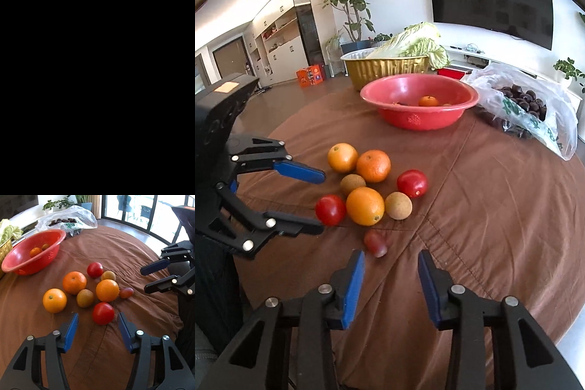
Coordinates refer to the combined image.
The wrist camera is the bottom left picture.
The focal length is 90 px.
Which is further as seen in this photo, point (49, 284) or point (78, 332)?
point (49, 284)

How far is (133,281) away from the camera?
176 millimetres

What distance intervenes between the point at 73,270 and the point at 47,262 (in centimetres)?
6.7

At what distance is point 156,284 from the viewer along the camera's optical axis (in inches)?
4.40

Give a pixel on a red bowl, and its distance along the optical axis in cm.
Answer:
(25, 265), 13.8 cm

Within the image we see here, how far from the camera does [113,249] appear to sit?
245mm

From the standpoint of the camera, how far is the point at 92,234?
0.305 metres

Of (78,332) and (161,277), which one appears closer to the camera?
(78,332)

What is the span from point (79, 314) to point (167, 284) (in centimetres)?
13.8

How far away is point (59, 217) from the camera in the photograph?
0.290m

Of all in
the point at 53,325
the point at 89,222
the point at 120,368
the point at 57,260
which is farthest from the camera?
the point at 89,222

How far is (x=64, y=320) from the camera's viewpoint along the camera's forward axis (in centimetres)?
13.1

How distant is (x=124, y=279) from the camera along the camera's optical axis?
178mm

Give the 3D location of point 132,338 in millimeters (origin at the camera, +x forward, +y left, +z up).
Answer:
(70, -30, -41)

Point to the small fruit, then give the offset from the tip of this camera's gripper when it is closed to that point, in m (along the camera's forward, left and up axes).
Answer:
(126,293), offset (0.018, -0.048, 0.032)

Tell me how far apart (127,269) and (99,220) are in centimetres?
267.1

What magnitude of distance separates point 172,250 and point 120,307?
14.9 centimetres

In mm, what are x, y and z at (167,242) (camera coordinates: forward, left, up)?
(1384, -1541, 1112)

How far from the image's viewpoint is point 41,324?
12.4cm
